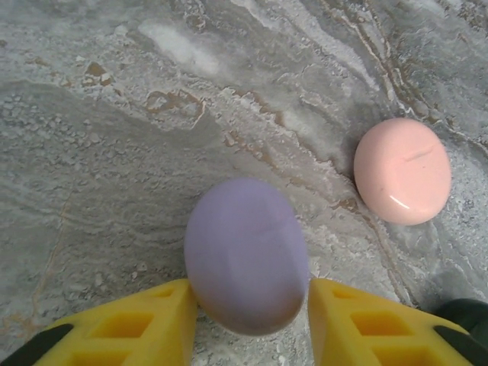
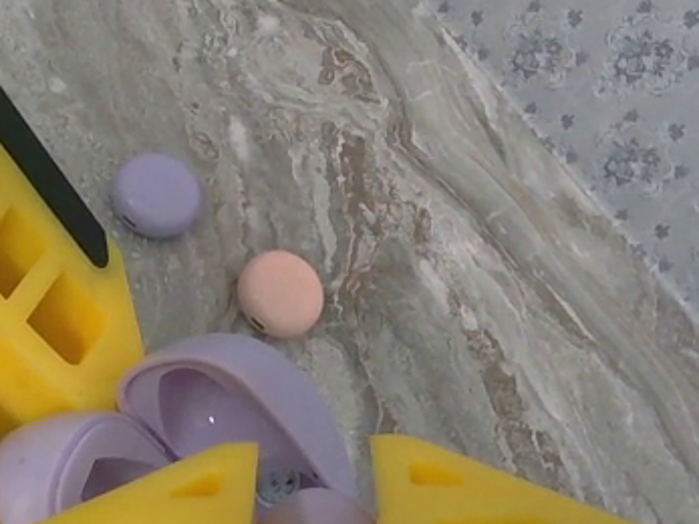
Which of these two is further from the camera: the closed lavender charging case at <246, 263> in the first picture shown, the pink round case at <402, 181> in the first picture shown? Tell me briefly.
the pink round case
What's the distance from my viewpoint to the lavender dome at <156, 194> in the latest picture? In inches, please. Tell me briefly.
The lavender dome at <156, 194> in the latest picture sits about 16.8 in away.
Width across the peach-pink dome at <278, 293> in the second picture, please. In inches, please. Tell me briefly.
Something like 2.0 in.
